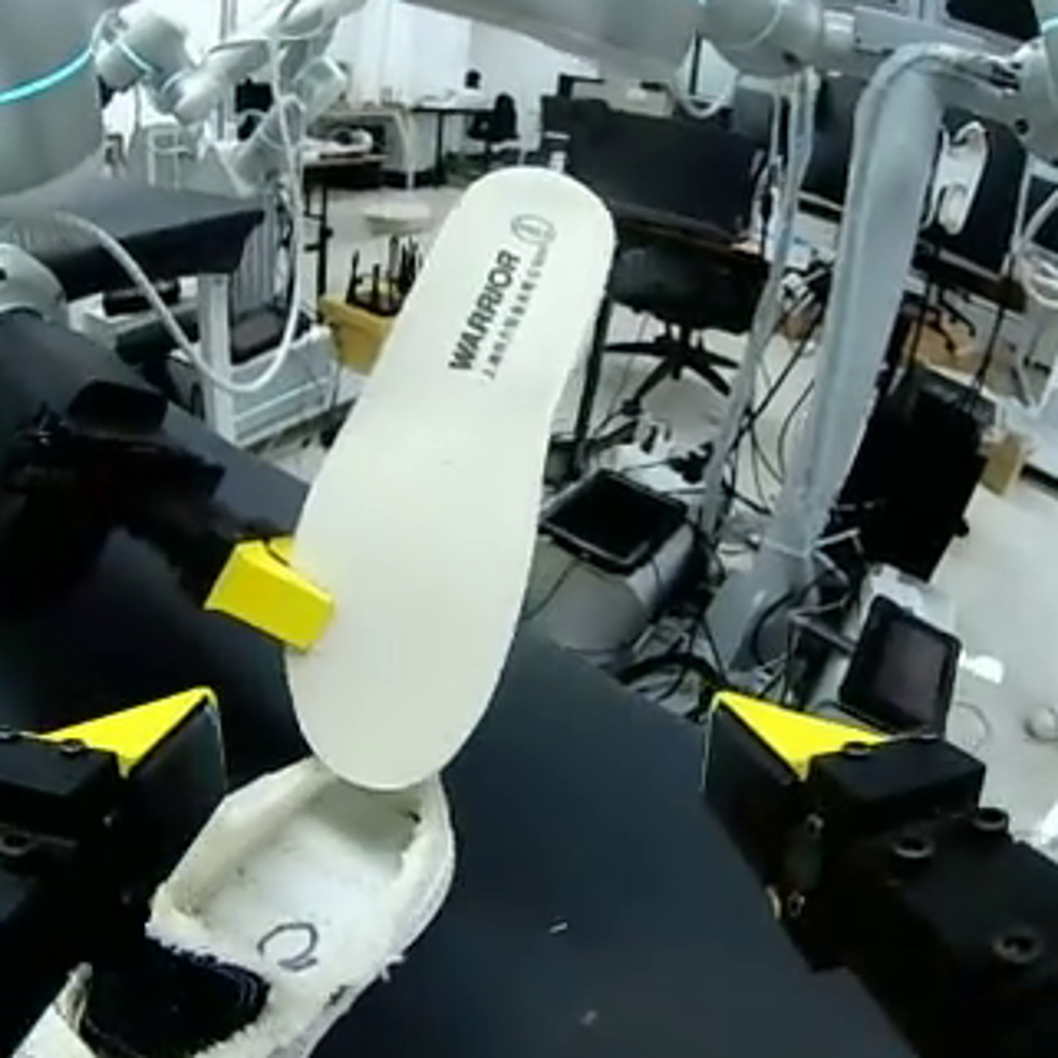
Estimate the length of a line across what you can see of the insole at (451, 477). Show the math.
True span ~ 7.5 cm
Endpoints: (335, 447), (539, 500)
Apparent span = sqrt((539 - 335)**2 + (500 - 447)**2) = 211 px
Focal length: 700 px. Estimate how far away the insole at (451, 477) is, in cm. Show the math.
Depth = focal length * true span / apparent span = 700 * 7.5 / 211 = 24.9 cm
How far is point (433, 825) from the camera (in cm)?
24.2
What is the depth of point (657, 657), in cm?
121.3
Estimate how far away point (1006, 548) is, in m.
1.879
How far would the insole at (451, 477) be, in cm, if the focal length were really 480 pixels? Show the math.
Depth = focal length * true span / apparent span = 480 * 7.5 / 211 = 17.1 cm
